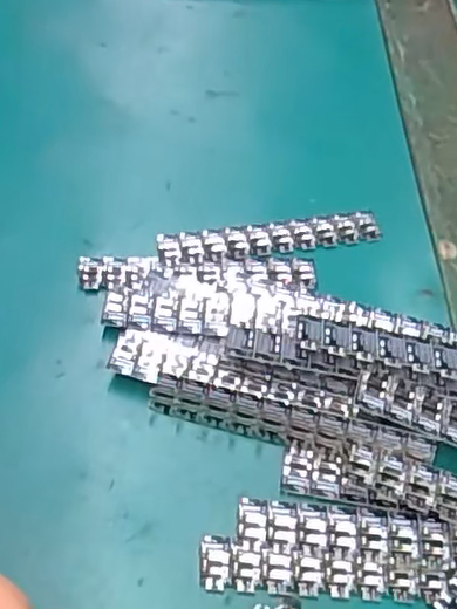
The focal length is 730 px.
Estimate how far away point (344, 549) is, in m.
0.259
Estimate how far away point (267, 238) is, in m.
0.345
